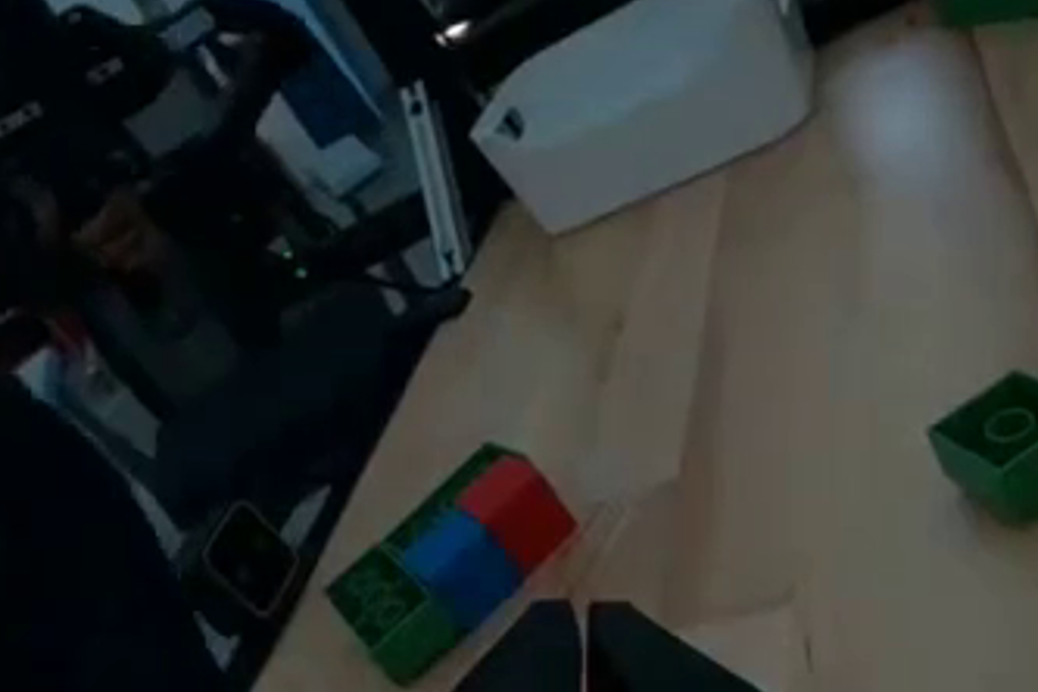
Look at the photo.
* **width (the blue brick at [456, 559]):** 0.04 meters
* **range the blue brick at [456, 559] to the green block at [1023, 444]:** 0.19 meters
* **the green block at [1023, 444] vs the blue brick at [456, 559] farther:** The blue brick
